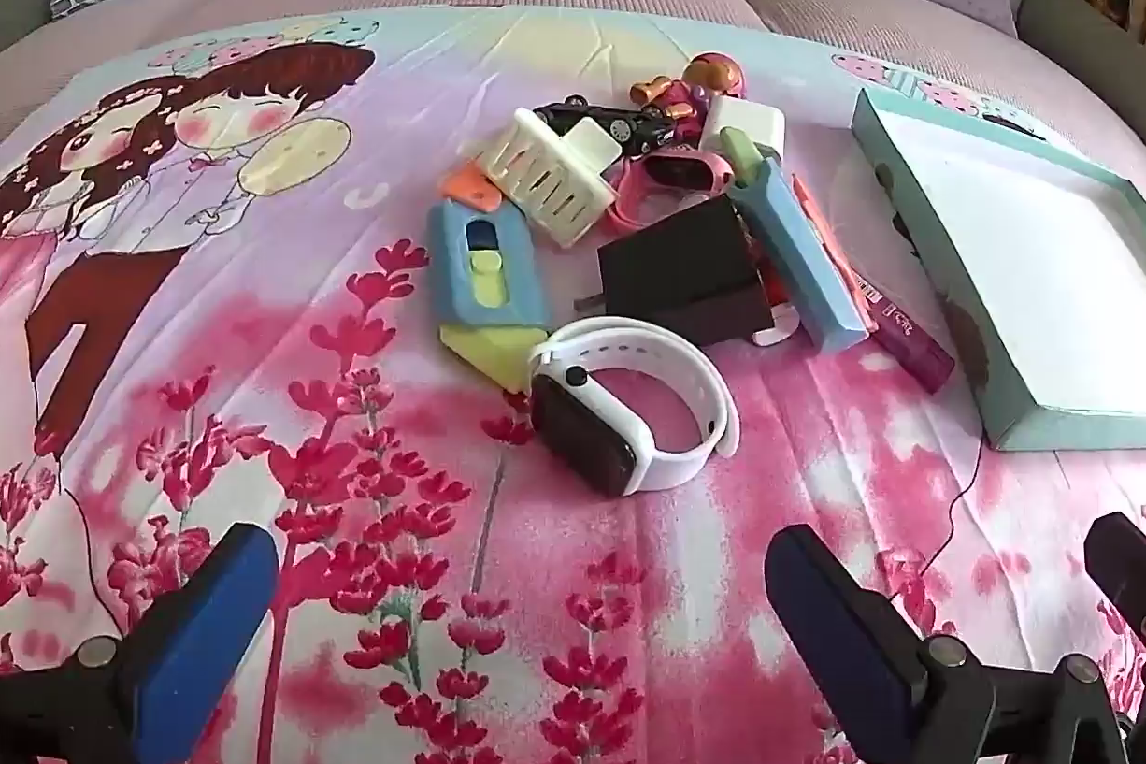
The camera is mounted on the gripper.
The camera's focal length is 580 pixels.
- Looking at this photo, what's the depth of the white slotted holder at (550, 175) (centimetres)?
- roughly 20.7 centimetres
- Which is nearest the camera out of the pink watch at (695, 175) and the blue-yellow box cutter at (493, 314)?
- the blue-yellow box cutter
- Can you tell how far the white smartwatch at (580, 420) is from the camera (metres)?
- roughly 0.147 metres
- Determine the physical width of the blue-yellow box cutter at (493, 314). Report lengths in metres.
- roughly 0.038 metres
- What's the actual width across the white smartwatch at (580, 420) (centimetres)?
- roughly 5.4 centimetres
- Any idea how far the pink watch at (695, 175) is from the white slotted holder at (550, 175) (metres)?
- roughly 0.067 metres
